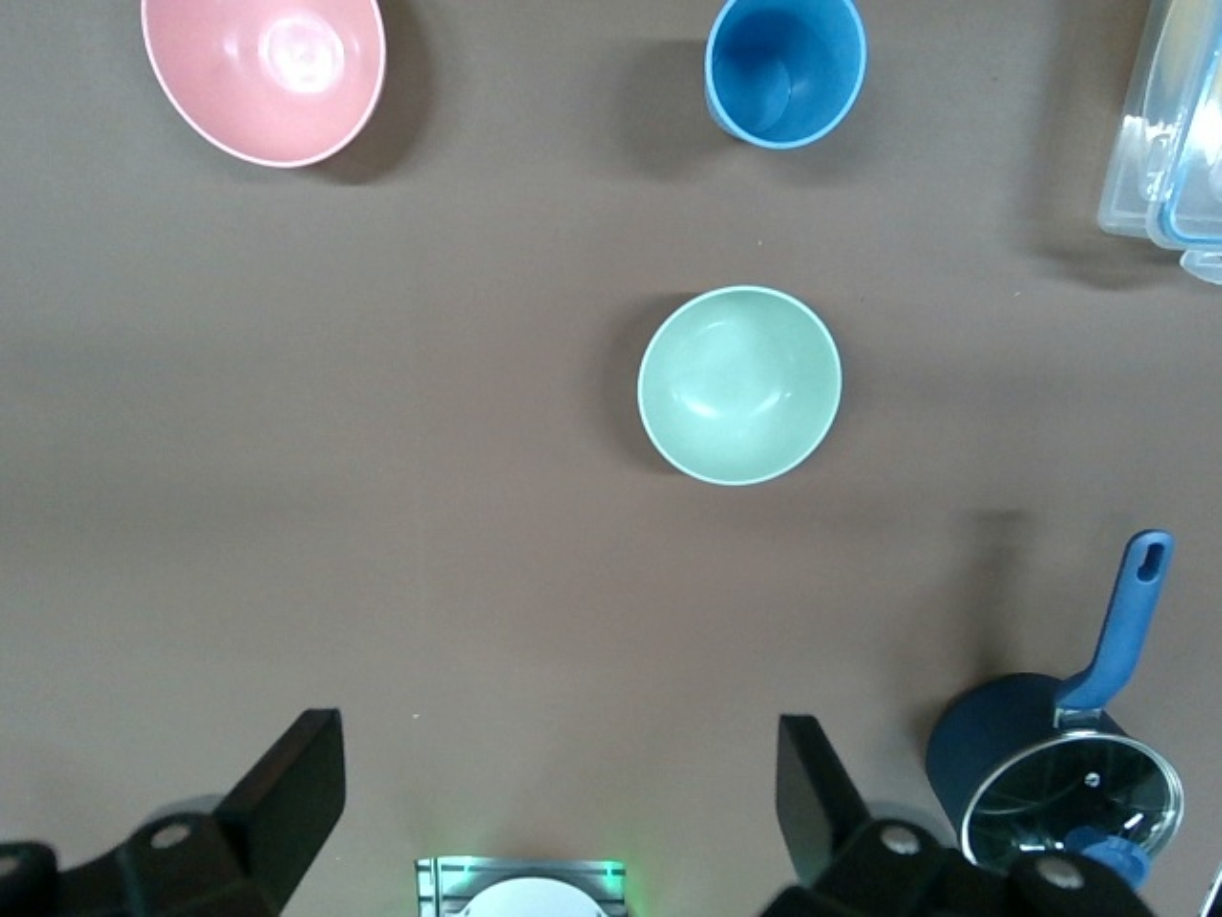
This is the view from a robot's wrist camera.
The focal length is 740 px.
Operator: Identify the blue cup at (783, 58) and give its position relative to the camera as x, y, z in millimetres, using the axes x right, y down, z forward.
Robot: (106, -255, 464)
